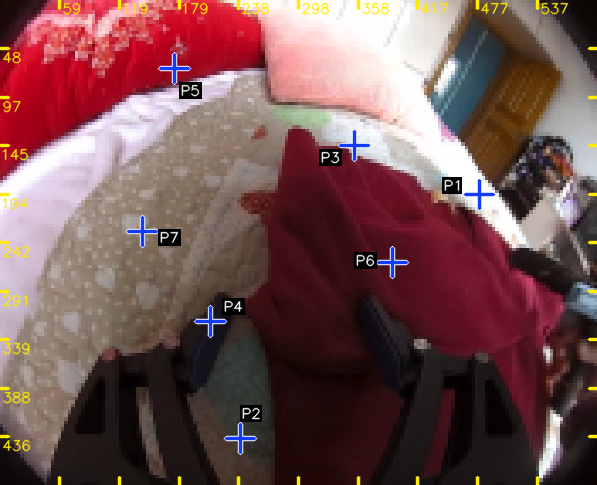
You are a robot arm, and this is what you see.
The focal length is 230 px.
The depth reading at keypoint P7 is 0.129 m.
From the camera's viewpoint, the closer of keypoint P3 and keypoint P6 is keypoint P6.
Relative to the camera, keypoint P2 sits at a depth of 0.082 m.
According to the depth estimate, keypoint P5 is 0.259 m from the camera.
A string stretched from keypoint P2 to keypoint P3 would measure 0.343 m.
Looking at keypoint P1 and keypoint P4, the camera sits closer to keypoint P4.
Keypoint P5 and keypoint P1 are 0.663 m apart.
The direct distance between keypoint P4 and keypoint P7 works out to 0.087 m.
